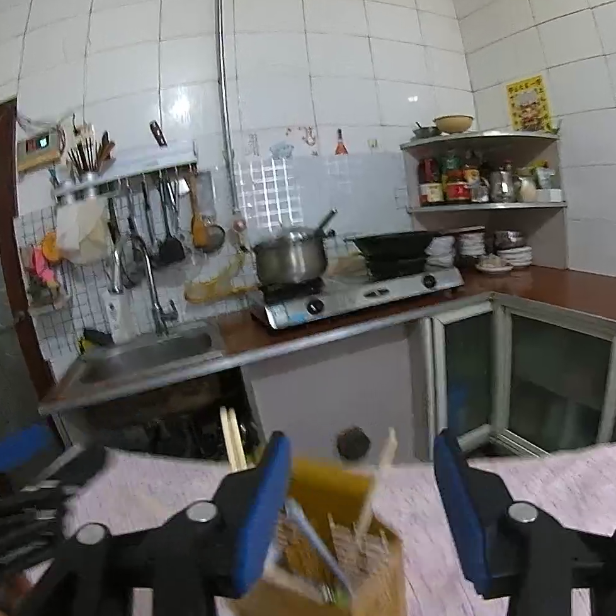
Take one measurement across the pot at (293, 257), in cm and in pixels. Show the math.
Real size ~ 18.6 cm
Edge pixels: (290, 228), (311, 280)
Size in the image = sqrt((311 - 290)**2 + (280 - 228)**2) = 56 px
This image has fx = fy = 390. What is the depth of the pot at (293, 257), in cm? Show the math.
Distance from the camera = focal length * real size / size in the image = 390 * 18.6 / 56 = 129.5 cm
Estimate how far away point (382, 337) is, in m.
1.28
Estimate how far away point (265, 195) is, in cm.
150.2
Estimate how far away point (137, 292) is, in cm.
134.0
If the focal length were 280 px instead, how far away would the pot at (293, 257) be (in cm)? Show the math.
Distance from the camera = focal length * real size / size in the image = 280 * 18.6 / 56 = 93.0 cm
